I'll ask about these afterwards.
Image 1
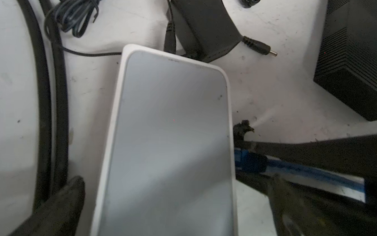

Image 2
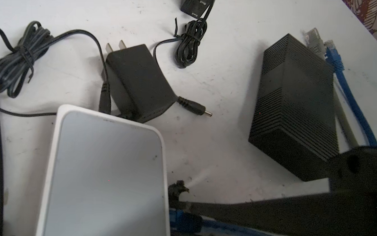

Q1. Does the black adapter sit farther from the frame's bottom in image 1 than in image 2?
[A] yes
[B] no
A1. [A] yes

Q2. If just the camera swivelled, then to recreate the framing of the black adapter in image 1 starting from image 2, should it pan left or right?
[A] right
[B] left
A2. [B] left

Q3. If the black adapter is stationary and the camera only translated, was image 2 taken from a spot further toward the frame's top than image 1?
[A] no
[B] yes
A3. [B] yes

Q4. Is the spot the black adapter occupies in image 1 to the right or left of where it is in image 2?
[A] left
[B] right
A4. [B] right

